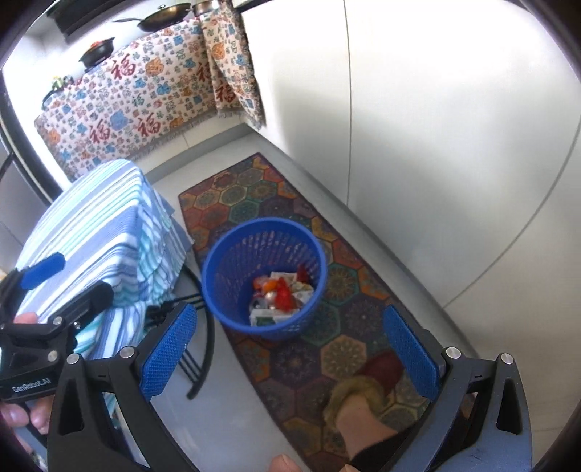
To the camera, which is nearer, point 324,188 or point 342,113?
point 342,113

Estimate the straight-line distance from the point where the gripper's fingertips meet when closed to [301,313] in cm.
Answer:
23.3

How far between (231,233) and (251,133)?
3.111 feet

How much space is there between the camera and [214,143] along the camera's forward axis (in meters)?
1.118

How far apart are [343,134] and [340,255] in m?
0.362

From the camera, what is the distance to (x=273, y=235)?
0.510m

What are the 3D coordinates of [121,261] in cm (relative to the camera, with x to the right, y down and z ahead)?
(-22.1, 2.8, 23.5)

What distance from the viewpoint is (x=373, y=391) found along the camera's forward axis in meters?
0.355

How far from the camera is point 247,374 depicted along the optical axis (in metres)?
0.516

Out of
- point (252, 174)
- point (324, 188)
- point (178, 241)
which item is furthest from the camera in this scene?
point (252, 174)

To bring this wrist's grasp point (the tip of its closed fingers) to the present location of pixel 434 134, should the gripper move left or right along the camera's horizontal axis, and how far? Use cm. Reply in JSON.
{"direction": "right", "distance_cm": 22.3}

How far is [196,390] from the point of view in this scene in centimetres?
49.4

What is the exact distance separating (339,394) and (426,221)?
390 millimetres

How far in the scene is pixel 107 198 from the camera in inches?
12.21

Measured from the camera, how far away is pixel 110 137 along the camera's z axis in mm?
725

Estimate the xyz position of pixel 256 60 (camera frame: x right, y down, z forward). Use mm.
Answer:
(-111, -627, 591)

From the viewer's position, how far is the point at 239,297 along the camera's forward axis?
1.841 ft

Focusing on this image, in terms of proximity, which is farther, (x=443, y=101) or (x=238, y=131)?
(x=238, y=131)

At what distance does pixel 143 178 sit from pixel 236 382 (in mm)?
548

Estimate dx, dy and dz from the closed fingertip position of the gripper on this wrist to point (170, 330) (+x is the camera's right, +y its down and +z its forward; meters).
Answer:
(-0.050, 0.001, -0.050)

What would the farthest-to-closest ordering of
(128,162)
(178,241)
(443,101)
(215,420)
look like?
1. (178,241)
2. (215,420)
3. (128,162)
4. (443,101)

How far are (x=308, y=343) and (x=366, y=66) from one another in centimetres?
63.4

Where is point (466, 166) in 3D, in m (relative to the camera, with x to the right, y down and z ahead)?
(0.261, -0.108, 0.236)

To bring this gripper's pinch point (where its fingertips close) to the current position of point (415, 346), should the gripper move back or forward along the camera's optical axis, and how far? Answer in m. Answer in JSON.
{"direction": "back", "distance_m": 0.060}

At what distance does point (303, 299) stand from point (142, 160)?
1052 mm

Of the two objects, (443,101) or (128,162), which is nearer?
(443,101)

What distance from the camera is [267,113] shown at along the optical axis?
2.571ft
